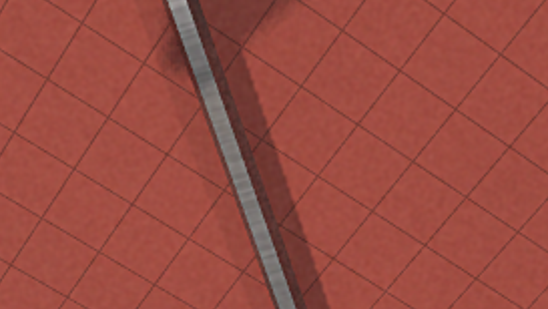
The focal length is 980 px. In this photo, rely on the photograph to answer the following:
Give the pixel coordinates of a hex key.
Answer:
[245, 169]

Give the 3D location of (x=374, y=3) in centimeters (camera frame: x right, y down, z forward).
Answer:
(1.1, -1.7, 11.1)

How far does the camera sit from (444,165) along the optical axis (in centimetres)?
11.8

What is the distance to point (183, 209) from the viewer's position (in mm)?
123

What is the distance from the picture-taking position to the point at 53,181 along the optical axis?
0.400ft

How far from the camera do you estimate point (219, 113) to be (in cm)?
11.4

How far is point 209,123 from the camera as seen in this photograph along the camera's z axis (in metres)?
0.115

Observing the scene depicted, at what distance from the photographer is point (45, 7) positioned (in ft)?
0.372

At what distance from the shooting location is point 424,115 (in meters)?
0.116

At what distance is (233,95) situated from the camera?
0.116 meters

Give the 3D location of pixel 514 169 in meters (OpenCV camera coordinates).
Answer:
(0.029, 0.002, 0.118)
